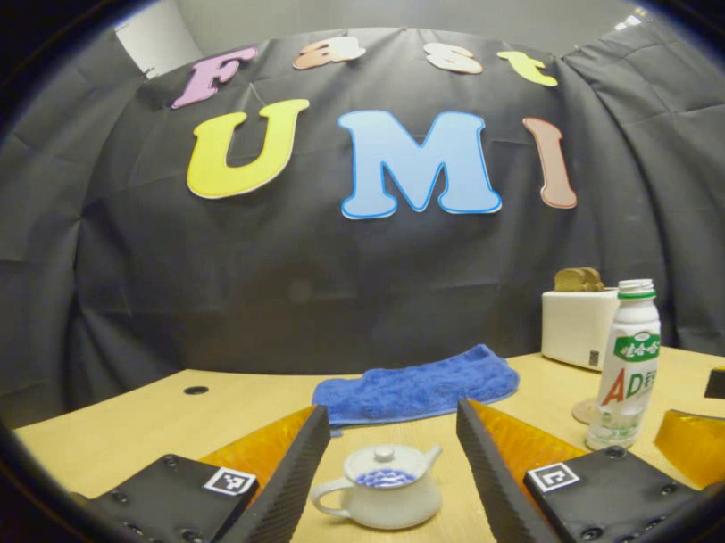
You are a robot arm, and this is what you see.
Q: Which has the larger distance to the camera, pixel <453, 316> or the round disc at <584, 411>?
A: Pixel <453, 316> sits farther back.
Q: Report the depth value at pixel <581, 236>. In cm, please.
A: About 59.3 cm from the camera.
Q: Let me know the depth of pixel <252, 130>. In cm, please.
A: It's 64.0 cm away.
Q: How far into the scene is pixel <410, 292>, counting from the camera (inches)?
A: It's about 23.7 in away.
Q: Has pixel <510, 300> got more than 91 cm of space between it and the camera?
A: No.
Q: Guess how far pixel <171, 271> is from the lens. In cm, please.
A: I'd say 62.0 cm.
